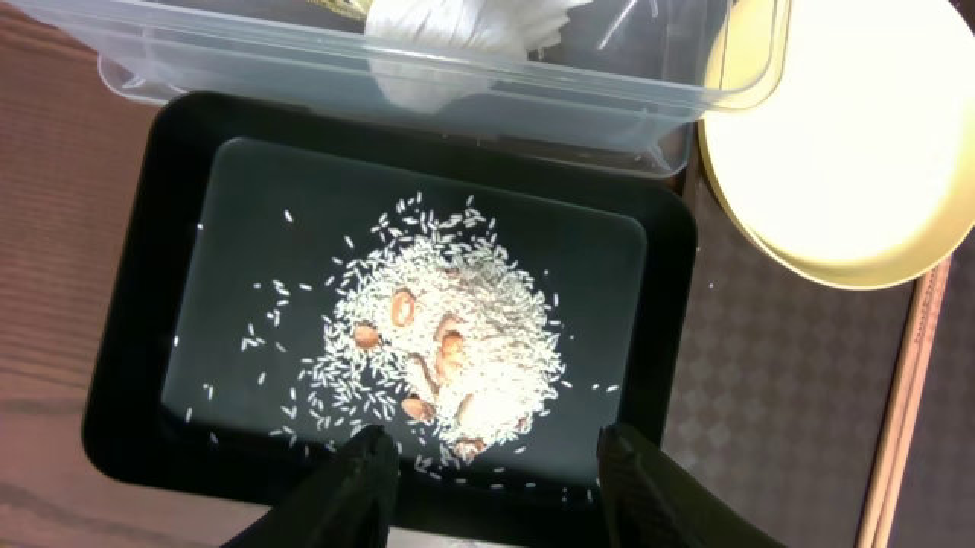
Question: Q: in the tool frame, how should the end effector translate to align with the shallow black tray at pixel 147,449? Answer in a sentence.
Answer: Shift 175 mm left and 117 mm down.

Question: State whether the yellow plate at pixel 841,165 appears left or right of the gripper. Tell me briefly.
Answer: Right, no doubt.

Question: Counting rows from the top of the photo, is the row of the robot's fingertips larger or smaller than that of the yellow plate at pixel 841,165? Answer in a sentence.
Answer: The row number is larger for the robot's fingertips.

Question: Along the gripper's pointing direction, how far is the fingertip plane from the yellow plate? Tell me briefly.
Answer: Close to 219 mm.

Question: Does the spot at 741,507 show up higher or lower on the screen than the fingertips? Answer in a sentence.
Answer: In the 2D image, the spot at 741,507 appears lower than the fingertips.

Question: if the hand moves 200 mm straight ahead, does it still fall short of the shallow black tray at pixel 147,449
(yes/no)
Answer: No.

